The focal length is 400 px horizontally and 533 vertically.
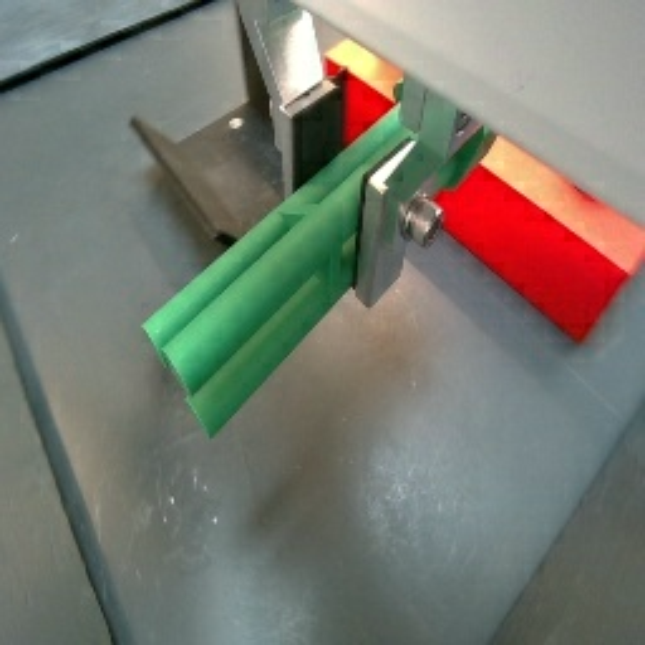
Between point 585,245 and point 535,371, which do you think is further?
point 535,371

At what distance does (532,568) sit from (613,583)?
33 mm

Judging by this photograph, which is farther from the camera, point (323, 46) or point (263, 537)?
point (323, 46)

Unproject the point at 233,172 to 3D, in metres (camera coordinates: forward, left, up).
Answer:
(0.303, 0.063, 0.088)

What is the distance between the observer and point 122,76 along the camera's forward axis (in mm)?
383

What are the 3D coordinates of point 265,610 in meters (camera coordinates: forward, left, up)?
(0.177, 0.022, -0.097)

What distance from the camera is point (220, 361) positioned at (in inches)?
3.97

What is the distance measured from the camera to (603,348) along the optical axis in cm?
23.6

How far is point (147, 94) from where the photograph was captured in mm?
369

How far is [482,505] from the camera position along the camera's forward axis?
0.197 meters

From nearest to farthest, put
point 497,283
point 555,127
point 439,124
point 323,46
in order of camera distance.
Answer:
point 555,127 < point 439,124 < point 497,283 < point 323,46

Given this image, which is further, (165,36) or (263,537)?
(165,36)

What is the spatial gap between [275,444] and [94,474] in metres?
0.096

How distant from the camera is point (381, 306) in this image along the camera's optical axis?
25.3 cm

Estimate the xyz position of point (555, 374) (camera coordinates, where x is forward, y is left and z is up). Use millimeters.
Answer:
(229, -141, -22)

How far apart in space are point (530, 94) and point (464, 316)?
19.9cm

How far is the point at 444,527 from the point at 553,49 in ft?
0.570

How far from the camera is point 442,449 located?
8.26 inches

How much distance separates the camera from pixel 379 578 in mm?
182

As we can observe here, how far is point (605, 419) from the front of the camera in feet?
0.709

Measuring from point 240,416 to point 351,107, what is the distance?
196mm

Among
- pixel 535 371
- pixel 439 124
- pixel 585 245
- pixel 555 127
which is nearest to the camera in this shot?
pixel 555 127

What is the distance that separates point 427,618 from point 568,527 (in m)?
0.074
